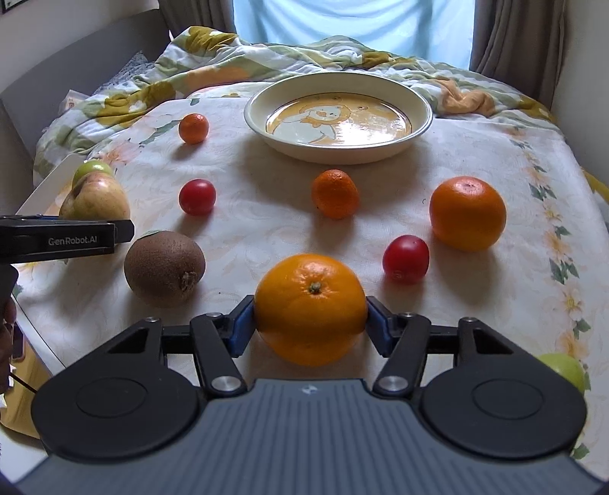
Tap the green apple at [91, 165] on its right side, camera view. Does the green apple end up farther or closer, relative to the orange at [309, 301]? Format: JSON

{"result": "farther"}

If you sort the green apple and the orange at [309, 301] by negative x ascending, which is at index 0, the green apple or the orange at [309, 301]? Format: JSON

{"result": "the orange"}

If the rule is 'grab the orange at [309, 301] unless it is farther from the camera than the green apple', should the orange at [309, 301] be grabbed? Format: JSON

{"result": "yes"}

